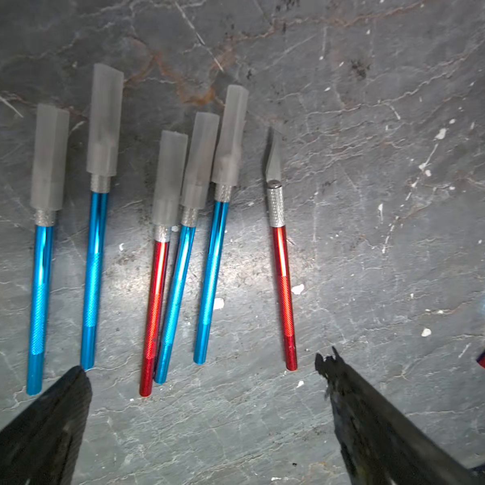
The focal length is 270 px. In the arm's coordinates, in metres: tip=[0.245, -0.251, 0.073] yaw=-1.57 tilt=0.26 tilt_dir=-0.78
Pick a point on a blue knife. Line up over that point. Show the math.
Blue knife: pixel (211, 273)
Where the gripper would land: (190, 295)
Error right in the image ≈ 0.011 m
Error up in the image ≈ 0.015 m
Image right, in the arm's axes = (cos(yaw), sin(yaw)) = (cos(-1.57), sin(-1.57)) = (0.001, -1.000)
Image up, in the arm's axes = (-sin(yaw), cos(yaw)) = (1.000, 0.001)
Move = error right × image right + error up × image up = 0.011 × (0.001, -1.000) + 0.015 × (1.000, 0.001) = (0.015, -0.011) m
New position = tip + move = (0.245, -0.251) + (0.015, -0.011) = (0.260, -0.262) m
Length of the move = √(0.015² + (-0.011)²) = 0.019 m
Already lined up (within 0.02 m)? 0.019 < 0.02, so yes
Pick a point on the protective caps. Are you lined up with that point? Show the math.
Protective caps: pixel (104, 121)
Where the gripper would land: (190, 295)
Error right in the image ≈ -0.035 m
Error up in the image ≈ 0.085 m
Image right, in the arm's axes = (cos(yaw), sin(yaw)) = (cos(-1.57), sin(-1.57)) = (0.001, -1.000)
Image up, in the arm's axes = (-sin(yaw), cos(yaw)) = (1.000, 0.001)
Move = error right × image right + error up × image up = -0.035 × (0.001, -1.000) + 0.085 × (1.000, 0.001) = (0.085, 0.035) m
New position = tip + move = (0.245, -0.251) + (0.085, 0.035) = (0.330, -0.216) m
Length of the move = √(0.085² + 0.035²) = 0.092 m
Lined up (within 0.02 m)? 0.092 ≥ 0.02, so no
